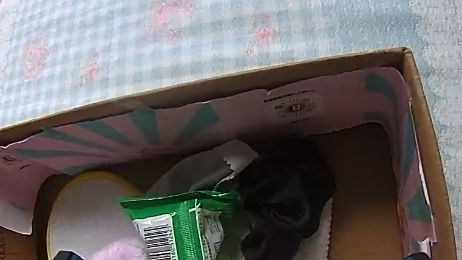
After mirroring the image horizontally, which of the two has the smaller x coordinate, the black scrunchie at (x=287, y=186) or the green wipes pack at (x=183, y=233)?
a: the black scrunchie
b: the green wipes pack
=> a: the black scrunchie
To bring the green wipes pack at (x=183, y=233) horizontally closer to the black scrunchie at (x=287, y=186), is moving it leftward in the image the wrong way?
a: yes
b: no
=> a: yes
Once the picture is rotated 180 degrees, which would have the larger top-origin y pixel value, the green wipes pack at (x=183, y=233) or the black scrunchie at (x=287, y=186)?
a: the black scrunchie
b: the green wipes pack
=> a: the black scrunchie
